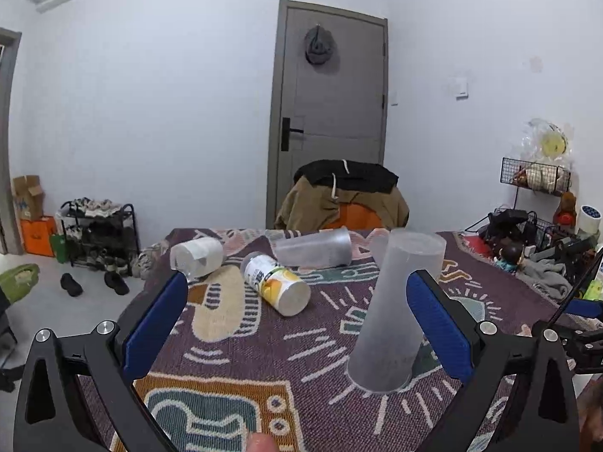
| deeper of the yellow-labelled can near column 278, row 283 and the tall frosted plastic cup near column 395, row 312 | The yellow-labelled can. |
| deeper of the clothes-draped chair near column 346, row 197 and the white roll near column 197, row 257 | The clothes-draped chair. |
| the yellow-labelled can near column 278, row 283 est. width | 61 mm. |
